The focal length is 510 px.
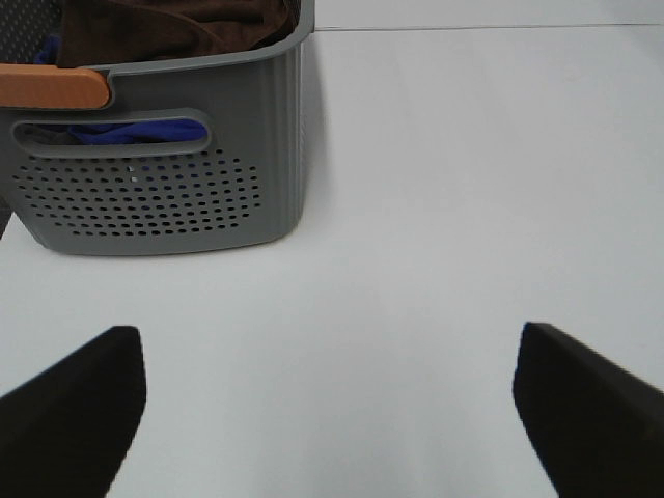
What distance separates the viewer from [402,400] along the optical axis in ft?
1.200

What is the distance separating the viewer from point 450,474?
335 millimetres

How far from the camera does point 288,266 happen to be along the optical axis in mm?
442

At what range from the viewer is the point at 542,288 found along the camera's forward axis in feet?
1.410

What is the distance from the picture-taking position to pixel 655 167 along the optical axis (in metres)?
0.530

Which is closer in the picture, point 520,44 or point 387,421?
point 387,421

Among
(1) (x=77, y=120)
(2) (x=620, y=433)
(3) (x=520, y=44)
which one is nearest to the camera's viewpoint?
(2) (x=620, y=433)

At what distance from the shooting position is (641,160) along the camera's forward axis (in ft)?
1.760

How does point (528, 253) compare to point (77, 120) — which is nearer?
point (77, 120)

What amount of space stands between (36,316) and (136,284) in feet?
0.250

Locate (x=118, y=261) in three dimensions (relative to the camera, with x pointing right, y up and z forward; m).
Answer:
(-0.182, -0.031, 0.443)

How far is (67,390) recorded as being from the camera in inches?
3.45

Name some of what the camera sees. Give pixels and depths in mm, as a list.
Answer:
- dark reddish-brown towel [171, 26]: 447 mm
- blue cloth [157, 132]: 345 mm
- grey perforated basket [157, 193]: 378 mm

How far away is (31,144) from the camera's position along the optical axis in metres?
0.334

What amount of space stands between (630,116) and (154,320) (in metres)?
0.547

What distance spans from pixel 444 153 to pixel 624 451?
47.7 centimetres

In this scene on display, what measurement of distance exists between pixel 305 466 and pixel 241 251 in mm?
187

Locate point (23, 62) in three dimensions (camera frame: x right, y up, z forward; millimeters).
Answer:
(-280, 149, 472)
